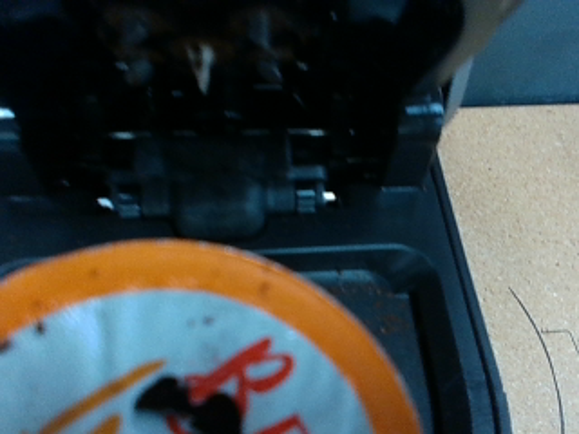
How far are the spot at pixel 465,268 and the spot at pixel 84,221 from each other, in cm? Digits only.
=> 9.2
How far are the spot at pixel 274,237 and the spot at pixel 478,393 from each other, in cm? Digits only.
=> 5.7
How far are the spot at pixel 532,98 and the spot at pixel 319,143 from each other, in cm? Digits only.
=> 48.1
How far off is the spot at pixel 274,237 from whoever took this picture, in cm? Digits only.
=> 13.4
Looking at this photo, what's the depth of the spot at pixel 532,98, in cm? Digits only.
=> 56.5
